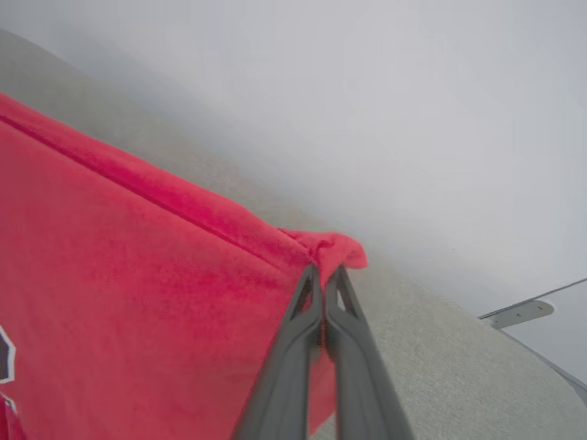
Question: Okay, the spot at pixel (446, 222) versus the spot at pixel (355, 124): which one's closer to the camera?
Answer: The spot at pixel (355, 124).

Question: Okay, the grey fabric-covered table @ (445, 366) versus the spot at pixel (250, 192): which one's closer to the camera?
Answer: The grey fabric-covered table @ (445, 366).

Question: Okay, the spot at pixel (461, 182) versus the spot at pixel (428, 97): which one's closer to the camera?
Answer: The spot at pixel (428, 97).

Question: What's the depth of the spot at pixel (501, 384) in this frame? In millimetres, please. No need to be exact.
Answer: 338 mm.

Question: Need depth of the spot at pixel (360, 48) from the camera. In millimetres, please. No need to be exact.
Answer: 311 mm.

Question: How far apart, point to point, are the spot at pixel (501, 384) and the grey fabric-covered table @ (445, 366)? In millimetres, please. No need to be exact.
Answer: 82 mm.

